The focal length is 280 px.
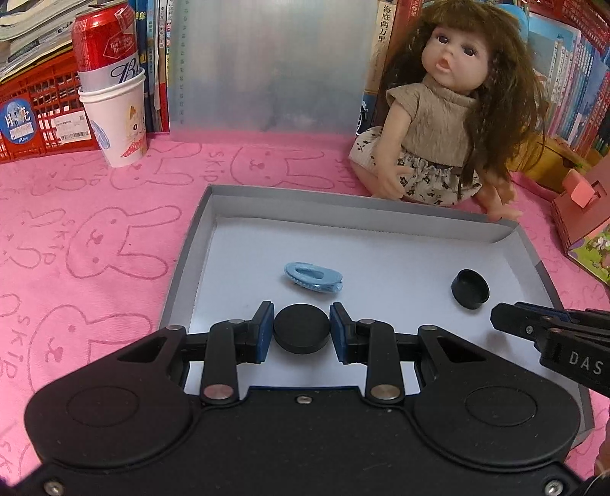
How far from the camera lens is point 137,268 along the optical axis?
184 millimetres

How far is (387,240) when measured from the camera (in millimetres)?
231

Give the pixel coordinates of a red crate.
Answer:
[34, 115]

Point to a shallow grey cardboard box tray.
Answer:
(191, 244)

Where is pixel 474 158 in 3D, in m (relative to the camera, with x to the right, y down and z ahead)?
(0.182, -0.088, 0.256)

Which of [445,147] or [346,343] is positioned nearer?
[346,343]

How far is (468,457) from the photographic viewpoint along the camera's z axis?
0.113 feet

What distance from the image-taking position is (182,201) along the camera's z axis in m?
0.237

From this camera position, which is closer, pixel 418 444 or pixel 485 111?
pixel 418 444

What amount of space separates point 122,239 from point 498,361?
24.9 cm

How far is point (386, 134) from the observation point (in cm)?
24.9

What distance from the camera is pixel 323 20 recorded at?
24.3cm

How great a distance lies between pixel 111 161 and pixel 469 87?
379mm

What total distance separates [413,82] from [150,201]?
0.925 ft

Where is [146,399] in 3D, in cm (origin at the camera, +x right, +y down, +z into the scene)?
(-3.6, 3.6, 5.0)

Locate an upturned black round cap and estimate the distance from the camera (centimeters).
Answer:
(470,289), 19.7 centimeters

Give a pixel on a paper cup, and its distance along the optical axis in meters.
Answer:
(114,122), 0.223 meters

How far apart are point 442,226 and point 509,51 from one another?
0.183m

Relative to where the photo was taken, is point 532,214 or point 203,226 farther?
point 532,214

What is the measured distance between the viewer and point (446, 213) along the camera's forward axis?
0.230 m

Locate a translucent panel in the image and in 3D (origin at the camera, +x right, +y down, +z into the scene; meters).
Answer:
(267, 65), at (-0.041, -0.198, 0.276)

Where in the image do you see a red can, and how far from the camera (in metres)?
(105, 42), 0.156 metres

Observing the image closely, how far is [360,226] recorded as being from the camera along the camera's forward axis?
231mm
